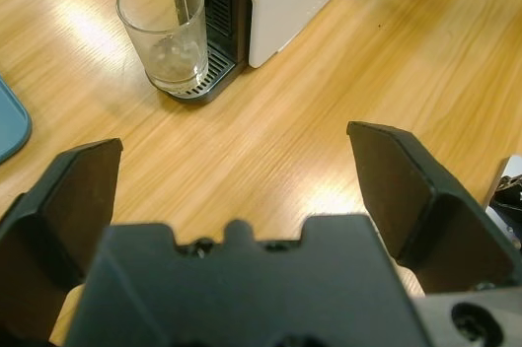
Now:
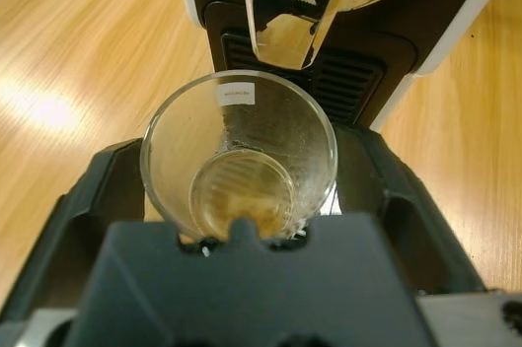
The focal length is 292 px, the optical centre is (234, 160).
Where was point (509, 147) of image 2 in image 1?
[351, 96]
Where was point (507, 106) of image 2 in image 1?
[368, 75]
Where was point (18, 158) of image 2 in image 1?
[59, 15]
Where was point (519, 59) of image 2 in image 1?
[399, 51]
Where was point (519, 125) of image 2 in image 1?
[368, 87]
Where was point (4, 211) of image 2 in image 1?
[42, 41]
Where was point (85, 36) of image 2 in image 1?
out of view
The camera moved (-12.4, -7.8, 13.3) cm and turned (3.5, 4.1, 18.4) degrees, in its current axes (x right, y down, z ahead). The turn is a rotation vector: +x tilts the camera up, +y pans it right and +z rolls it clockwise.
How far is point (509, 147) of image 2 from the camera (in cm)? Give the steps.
In image 1: (351, 96)
Lens distortion: small
Corrected for the turn = (351, 96) rotated by (-3.5, -4.1, -18.4) degrees = (304, 86)
Disparity in x = 304 - 509 = -205 px
Pixels from centre = 304 - 234 = 70 px
Depth = (focal length × move right - pixels from centre × move ahead) / disparity = (292 × (-12.4) - 70 × 13.3) / (-205) = (-3620.8 - 931) / (-205) = -4551.8 / (-205) = 22.2 cm
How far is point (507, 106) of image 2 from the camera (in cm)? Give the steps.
In image 1: (368, 75)
Lens distortion: small
Corrected for the turn = (368, 75) rotated by (-3.5, -4.1, -18.4) degrees = (313, 63)
Disparity in x = 313 - 507 = -194 px
Pixels from centre = 313 - 234 = 79 px
Depth = (focal length × move right - pixels from centre × move ahead) / disparity = (292 × (-12.4) - 79 × 13.3) / (-194) = (-3620.8 - 1050.7) / (-194) = -4671.5 / (-194) = 24.1 cm
